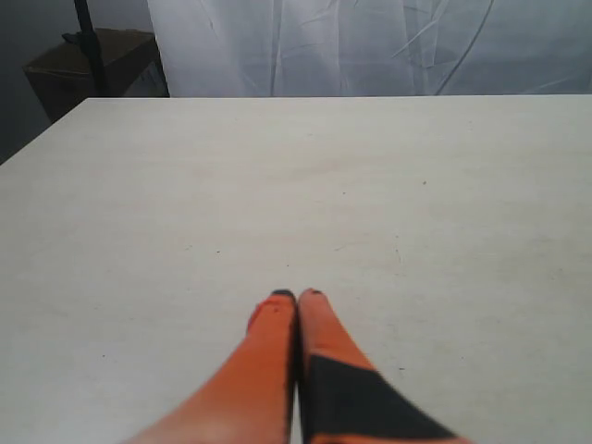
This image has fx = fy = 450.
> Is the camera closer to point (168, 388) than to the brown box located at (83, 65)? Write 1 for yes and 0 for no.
1
